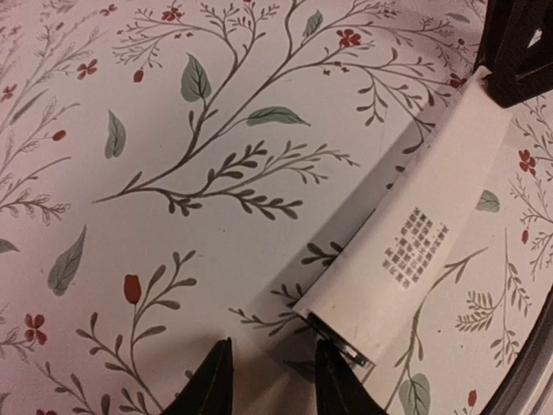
The range from the camera to point (390, 162) is 4.8in.
The estimated depth of point (513, 121) from the camera is 5.5in.
The estimated depth of point (139, 50) from the camera is 5.2in.
The camera sees point (505, 269) at a depth of 4.4in.
In the comparison between point (203, 277) and point (129, 93), the closer to the camera is point (203, 277).
The image puts point (440, 147) at a depth of 3.8in.
